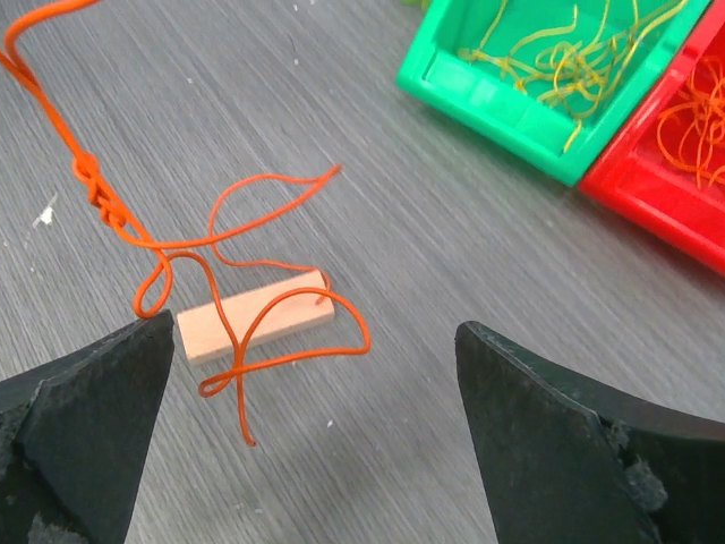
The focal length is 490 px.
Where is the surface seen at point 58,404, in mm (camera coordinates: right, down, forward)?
(-54, 23, 82)

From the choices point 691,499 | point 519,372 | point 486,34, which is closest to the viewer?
point 691,499

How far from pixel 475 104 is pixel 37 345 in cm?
26.7

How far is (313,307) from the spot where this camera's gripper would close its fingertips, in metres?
0.095

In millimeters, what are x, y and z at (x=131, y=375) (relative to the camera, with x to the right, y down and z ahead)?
(-57, 25, 115)

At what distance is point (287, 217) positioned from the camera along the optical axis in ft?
0.917

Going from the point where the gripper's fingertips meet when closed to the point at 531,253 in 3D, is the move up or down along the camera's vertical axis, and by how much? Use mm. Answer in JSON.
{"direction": "up", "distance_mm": 28}

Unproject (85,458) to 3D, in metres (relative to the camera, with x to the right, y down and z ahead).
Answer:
(-0.055, 0.037, 0.092)

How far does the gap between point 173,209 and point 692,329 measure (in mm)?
293

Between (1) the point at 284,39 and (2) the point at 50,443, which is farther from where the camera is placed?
(1) the point at 284,39

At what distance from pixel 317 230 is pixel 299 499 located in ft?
0.457

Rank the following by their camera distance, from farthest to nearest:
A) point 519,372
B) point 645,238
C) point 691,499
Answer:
point 645,238
point 519,372
point 691,499

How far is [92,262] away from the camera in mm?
255

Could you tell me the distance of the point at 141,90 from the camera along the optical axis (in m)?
0.310

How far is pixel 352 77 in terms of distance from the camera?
33.2 centimetres

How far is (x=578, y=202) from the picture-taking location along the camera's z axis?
1.001ft

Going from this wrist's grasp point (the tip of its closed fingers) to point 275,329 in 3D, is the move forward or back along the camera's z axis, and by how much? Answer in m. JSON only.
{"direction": "forward", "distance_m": 0.088}

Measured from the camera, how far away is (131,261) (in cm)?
25.8

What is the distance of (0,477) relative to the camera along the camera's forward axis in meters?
0.067

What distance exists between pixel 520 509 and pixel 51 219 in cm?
27.4

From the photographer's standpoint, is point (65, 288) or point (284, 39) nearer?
point (65, 288)

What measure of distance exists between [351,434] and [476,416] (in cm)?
11.2

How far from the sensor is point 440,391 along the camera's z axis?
246 millimetres

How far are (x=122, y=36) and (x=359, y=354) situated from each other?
277 millimetres

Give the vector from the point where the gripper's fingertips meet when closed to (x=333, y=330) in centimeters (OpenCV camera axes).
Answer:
(0.0, 1.3, 10.5)

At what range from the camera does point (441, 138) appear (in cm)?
31.6

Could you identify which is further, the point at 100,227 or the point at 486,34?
the point at 486,34
